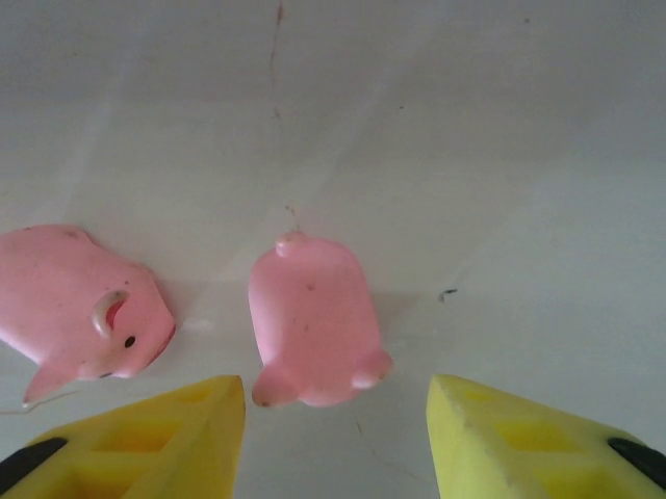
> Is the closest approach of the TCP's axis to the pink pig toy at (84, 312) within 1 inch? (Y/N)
N
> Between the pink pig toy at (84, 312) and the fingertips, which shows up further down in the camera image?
the fingertips
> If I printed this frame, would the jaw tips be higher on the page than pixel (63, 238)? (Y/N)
N
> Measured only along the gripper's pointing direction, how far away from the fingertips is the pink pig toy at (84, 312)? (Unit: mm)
approx. 6 millimeters
